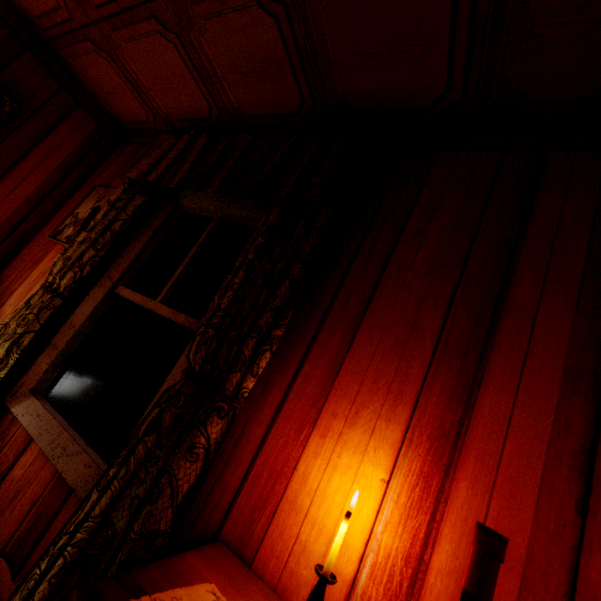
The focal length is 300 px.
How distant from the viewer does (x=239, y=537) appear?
102 cm

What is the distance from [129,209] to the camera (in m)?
2.05

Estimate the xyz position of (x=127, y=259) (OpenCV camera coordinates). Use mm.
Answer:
(-1155, -272, 2004)

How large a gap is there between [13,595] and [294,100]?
8.57 ft

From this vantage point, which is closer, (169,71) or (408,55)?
(408,55)

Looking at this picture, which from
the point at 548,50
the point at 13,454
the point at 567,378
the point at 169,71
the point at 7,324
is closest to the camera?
the point at 567,378

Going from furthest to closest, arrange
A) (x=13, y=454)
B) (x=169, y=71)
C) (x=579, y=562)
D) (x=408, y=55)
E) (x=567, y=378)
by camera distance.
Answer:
(x=169, y=71) → (x=13, y=454) → (x=408, y=55) → (x=567, y=378) → (x=579, y=562)

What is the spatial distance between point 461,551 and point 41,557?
1.42 meters

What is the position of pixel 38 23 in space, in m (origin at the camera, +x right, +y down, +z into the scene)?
(-2.05, -2.17, 2.35)

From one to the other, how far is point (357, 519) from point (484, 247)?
1105 mm

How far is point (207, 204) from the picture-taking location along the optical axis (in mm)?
2006

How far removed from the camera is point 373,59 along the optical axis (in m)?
1.48

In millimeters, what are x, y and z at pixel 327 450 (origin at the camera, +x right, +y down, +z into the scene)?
(94, 529, 1061)

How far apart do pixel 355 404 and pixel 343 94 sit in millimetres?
1658

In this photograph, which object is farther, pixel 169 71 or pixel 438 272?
pixel 169 71

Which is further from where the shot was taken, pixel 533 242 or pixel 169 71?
pixel 169 71

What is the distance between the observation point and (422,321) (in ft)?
3.83

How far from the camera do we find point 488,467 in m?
0.89

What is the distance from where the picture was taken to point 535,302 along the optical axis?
1062mm

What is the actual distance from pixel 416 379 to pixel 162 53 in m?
2.57

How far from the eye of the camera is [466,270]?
1203 mm

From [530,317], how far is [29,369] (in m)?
2.52

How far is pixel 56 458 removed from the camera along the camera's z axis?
1390 millimetres
